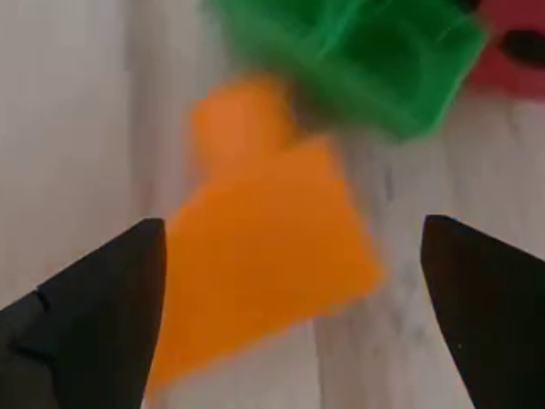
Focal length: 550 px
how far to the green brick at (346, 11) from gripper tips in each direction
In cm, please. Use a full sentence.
For the tool tip to get to the green brick at (346, 11), move it 1.3 cm right, 4.0 cm up and 2.7 cm forward.
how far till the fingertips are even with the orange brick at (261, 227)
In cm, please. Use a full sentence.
Counting only the direction the gripper points, the orange brick at (261, 227) is ahead of the jaw tips by 0.6 cm.
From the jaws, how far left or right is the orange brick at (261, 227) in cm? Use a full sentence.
The left-right offset of the orange brick at (261, 227) with respect to the end effector is 0.6 cm left.
